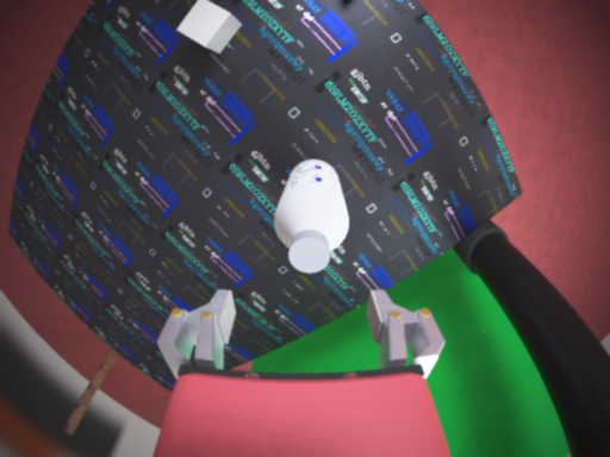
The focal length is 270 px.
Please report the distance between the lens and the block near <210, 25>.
22.7 cm
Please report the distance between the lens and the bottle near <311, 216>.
21.0 cm
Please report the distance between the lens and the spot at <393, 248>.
39.3 cm
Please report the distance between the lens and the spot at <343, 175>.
34.9 cm
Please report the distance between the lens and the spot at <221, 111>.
31.7 cm
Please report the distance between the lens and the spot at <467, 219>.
36.6 cm
